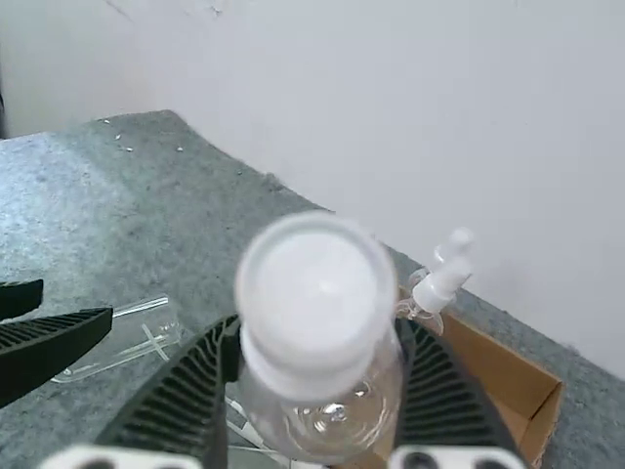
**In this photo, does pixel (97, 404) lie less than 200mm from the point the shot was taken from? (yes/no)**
No.

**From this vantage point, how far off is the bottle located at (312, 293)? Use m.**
Approximately 0.100m.

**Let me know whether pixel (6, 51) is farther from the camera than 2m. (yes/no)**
No.

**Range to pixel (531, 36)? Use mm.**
Approximately 370mm.

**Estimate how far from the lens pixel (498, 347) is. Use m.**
Approximately 0.358m.

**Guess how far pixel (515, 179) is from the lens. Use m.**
Approximately 0.422m.

